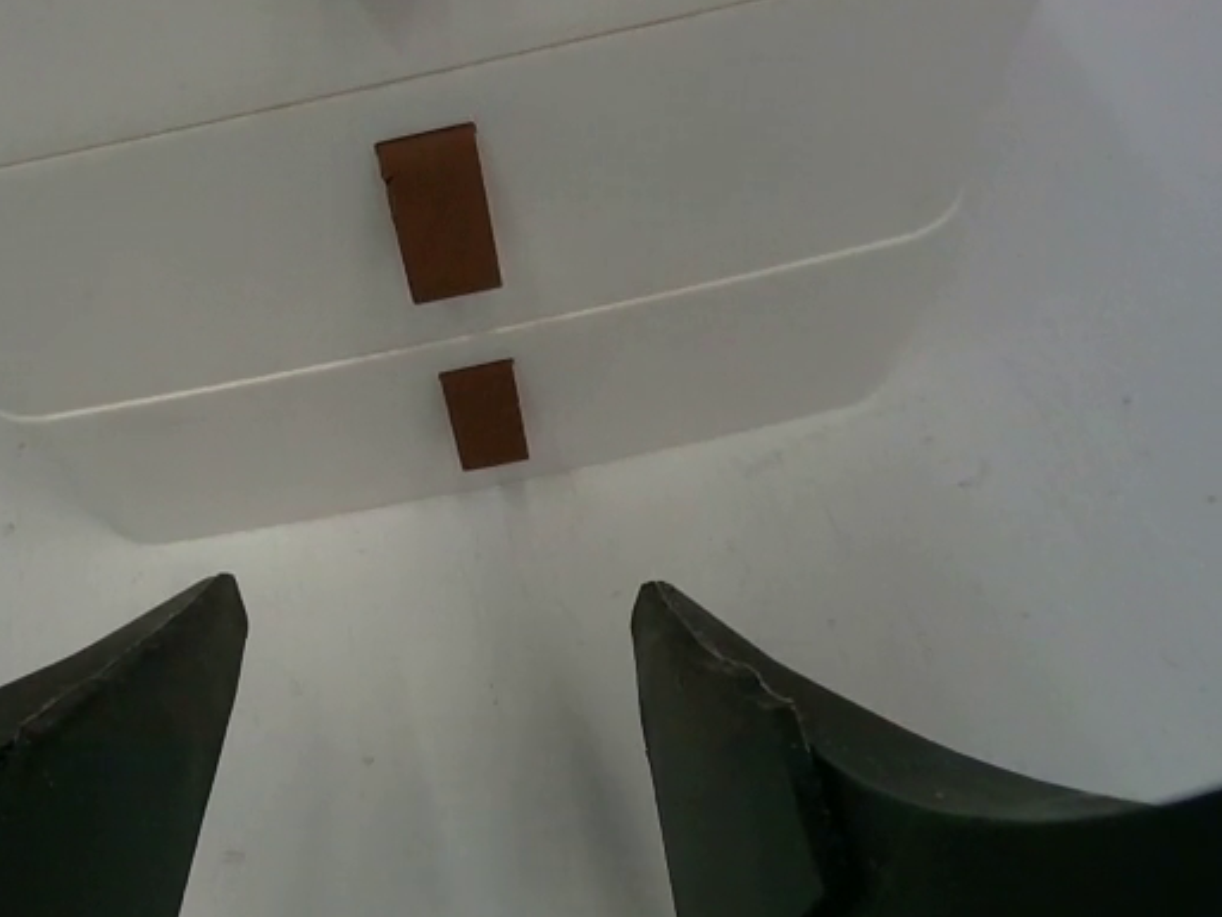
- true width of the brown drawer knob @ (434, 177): 2 centimeters
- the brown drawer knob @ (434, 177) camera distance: 19 centimeters
